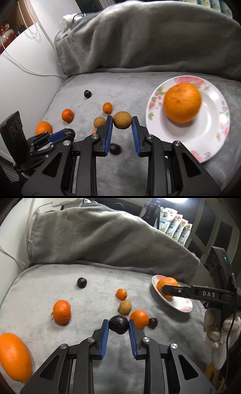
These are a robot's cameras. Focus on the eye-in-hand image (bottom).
<question>open gripper how much for the small kumquat near (121,293) (inches)?</question>
<answer>1.1 in</answer>
<question>Which is the far one, the dark wrinkled fruit near (118,324) or the small kumquat near (121,293)?</question>
<answer>the small kumquat</answer>
<question>What's the distance between the small kumquat near (121,293) and the dark wrinkled fruit near (118,324) (inches)?</question>
<answer>4.4 in</answer>
